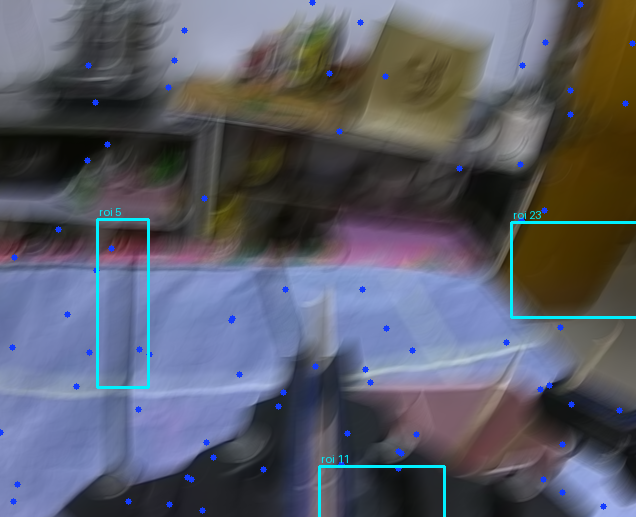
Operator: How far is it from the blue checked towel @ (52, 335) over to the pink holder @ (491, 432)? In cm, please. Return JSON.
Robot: {"estimate_cm": 37.1}
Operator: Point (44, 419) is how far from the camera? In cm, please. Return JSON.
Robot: {"estimate_cm": 26.4}
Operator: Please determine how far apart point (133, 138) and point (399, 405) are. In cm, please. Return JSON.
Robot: {"estimate_cm": 103.8}
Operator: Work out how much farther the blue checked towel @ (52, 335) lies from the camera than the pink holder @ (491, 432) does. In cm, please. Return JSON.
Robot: {"estimate_cm": 9.7}
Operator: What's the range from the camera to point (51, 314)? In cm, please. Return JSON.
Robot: {"estimate_cm": 35.0}
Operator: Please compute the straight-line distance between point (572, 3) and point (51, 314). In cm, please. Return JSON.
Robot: {"estimate_cm": 197.8}
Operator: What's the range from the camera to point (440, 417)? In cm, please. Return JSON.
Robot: {"estimate_cm": 22.5}
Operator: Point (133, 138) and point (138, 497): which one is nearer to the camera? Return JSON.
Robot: {"estimate": "point (138, 497)"}
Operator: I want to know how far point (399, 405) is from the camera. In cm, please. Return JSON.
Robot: {"estimate_cm": 21.8}
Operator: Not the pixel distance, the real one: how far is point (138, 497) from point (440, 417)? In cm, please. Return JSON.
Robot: {"estimate_cm": 19.8}
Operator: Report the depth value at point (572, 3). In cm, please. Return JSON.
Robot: {"estimate_cm": 129.0}
